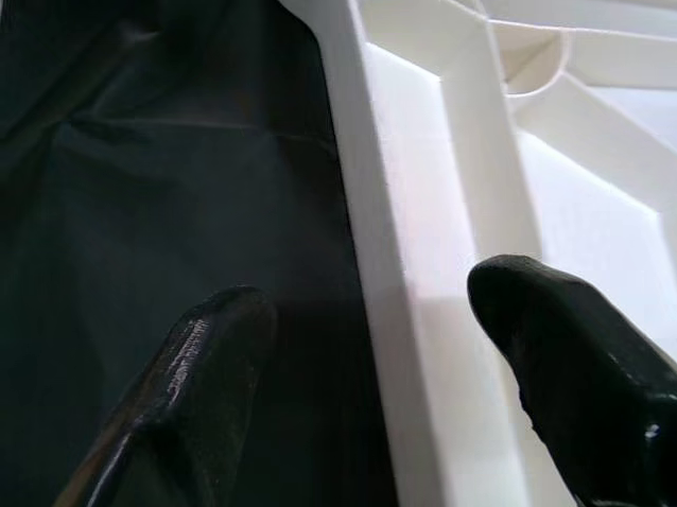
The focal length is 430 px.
[request] which is nearer, pixel (578, 49) or pixel (70, 198)
[reply] pixel (70, 198)
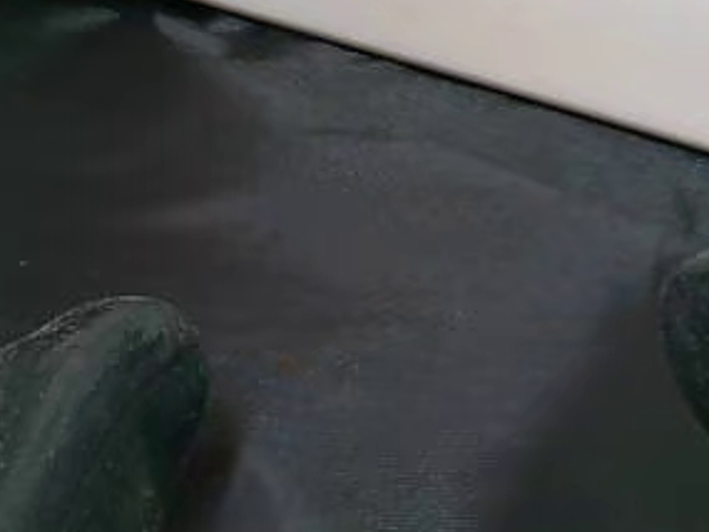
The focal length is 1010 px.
[request] which is nearer, pixel (511, 28) or pixel (327, 481)
[reply] pixel (327, 481)
